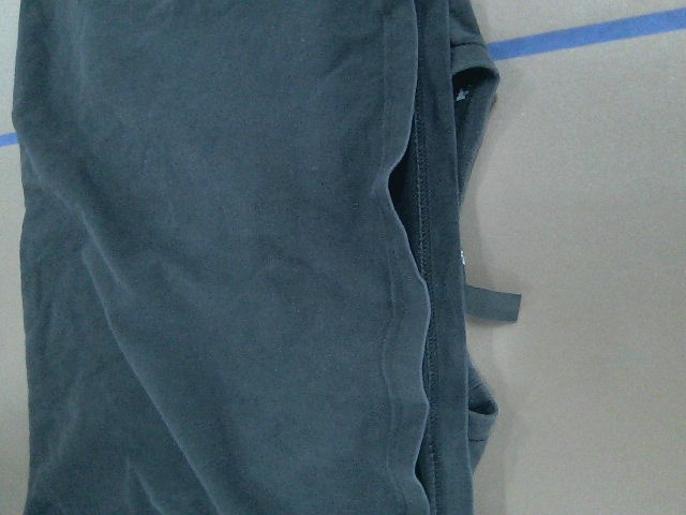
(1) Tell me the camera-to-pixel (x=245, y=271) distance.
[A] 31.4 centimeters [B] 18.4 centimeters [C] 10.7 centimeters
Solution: [A]
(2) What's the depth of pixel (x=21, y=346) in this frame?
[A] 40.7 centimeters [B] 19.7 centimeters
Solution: [A]
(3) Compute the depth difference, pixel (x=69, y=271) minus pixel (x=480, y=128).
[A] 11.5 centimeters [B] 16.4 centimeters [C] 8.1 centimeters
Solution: [A]
